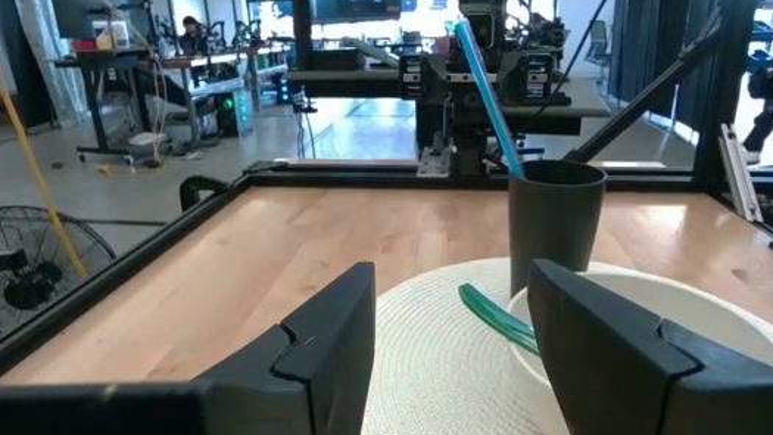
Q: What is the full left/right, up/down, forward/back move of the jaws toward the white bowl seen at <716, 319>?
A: Right by 188 millimeters, down by 123 millimeters, forward by 161 millimeters.
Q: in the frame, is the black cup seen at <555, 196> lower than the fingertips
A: No.
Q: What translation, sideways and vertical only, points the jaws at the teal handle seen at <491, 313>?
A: Right by 40 millimeters, down by 106 millimeters.
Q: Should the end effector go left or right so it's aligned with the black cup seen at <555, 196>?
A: Right.
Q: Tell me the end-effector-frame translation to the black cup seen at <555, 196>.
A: Right by 102 millimeters, down by 68 millimeters, forward by 238 millimeters.
